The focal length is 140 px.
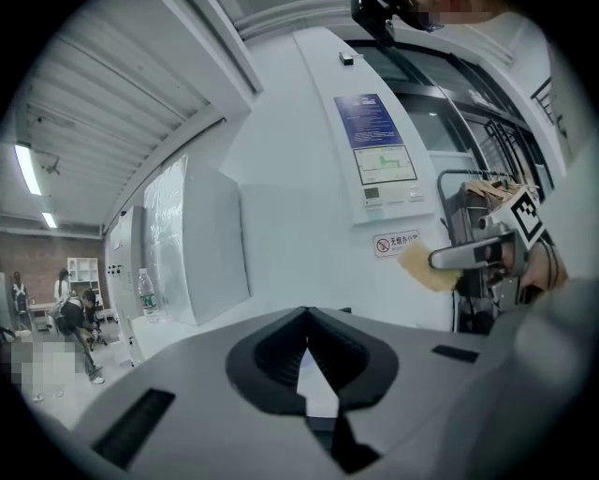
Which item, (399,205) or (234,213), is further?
(234,213)

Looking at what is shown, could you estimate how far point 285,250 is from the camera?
717 mm

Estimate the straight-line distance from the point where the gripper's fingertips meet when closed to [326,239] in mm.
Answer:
584

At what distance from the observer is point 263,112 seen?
2.702ft

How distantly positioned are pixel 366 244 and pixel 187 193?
795mm

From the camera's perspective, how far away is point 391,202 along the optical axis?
58.6 centimetres

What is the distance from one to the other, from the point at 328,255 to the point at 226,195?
1.977 ft

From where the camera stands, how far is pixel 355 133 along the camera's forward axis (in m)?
0.64

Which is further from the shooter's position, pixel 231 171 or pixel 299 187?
pixel 231 171

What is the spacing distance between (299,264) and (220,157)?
3.116ft

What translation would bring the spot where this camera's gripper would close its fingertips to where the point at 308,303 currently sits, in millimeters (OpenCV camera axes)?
(28, 270, 566)

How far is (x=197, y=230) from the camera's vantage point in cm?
47.4

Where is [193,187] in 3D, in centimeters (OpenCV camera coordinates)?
(-43.1, -20.9, 46.6)

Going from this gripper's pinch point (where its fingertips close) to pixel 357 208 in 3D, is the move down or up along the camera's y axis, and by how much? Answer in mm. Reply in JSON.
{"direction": "up", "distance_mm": 197}

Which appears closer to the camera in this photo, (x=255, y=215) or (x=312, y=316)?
(x=312, y=316)

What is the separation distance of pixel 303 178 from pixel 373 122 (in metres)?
0.54

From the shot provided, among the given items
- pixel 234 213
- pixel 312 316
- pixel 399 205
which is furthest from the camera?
pixel 234 213

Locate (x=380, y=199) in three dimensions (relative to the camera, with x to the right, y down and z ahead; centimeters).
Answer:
(37.1, -18.8, 59.9)

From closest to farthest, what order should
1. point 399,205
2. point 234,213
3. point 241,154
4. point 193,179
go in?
1. point 193,179
2. point 399,205
3. point 234,213
4. point 241,154

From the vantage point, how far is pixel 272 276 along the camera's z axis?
72.2cm

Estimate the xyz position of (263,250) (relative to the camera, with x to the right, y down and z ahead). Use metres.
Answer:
(-0.203, 0.061, 0.741)

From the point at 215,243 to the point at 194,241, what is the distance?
0.11 m

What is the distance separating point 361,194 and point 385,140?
1.189 feet

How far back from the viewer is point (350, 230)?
2.164 feet

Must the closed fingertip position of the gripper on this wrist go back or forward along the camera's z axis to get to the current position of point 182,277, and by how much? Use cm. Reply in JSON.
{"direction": "forward", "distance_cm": 29.0}

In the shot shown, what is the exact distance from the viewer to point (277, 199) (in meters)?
0.74

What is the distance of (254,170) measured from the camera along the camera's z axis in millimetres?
793
